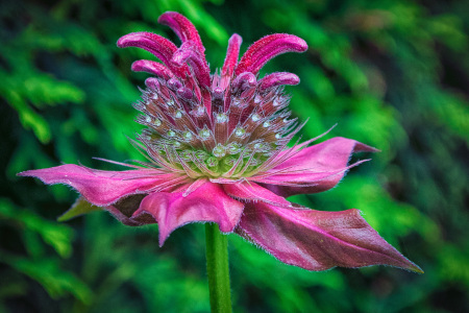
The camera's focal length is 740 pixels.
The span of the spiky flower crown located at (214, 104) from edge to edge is 2.8cm.
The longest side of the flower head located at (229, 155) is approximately 5.3cm.
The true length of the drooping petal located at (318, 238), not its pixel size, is 2.5cm.
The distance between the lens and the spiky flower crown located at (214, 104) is 10.4cm.
